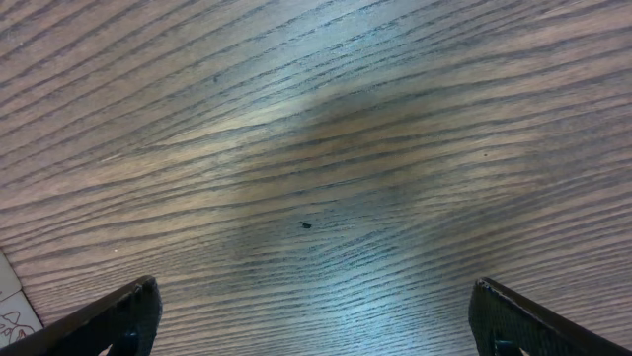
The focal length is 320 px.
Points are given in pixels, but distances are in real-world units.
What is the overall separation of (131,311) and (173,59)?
0.113 meters

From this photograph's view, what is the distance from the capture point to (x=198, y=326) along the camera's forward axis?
0.181 meters

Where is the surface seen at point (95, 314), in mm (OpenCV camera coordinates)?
(-47, 30, 68)

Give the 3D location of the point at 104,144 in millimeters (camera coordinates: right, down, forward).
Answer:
(-106, -16, 161)

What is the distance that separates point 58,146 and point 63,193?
0.025 m

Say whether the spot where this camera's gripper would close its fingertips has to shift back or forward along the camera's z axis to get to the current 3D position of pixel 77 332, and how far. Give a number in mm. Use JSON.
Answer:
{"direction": "back", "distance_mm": 32}

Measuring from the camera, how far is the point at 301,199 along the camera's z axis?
0.157 metres

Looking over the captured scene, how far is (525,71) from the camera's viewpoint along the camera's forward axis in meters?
0.134

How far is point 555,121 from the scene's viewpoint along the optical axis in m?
0.137

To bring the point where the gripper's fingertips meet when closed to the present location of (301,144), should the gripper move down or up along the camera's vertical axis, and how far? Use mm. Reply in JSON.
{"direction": "up", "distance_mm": 50}

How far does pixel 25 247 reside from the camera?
18.1cm

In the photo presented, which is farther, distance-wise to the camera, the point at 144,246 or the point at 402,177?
the point at 144,246

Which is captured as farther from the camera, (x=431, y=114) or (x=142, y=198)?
(x=142, y=198)

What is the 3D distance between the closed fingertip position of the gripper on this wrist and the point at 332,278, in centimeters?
7.4

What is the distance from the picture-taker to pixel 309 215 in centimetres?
15.9

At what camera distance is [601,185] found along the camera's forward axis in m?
0.141

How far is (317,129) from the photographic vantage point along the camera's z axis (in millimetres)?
149

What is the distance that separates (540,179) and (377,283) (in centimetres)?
9.0

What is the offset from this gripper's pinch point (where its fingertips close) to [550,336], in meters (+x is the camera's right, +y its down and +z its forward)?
(0.048, -0.003, -0.031)

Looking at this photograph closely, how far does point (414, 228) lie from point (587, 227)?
0.078m

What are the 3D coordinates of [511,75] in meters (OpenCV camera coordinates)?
(0.084, -0.043, 0.135)

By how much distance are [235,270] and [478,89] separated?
0.480 feet

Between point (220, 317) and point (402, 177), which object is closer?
point (402, 177)

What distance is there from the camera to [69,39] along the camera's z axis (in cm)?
15.1

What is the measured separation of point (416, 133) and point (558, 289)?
0.345 feet
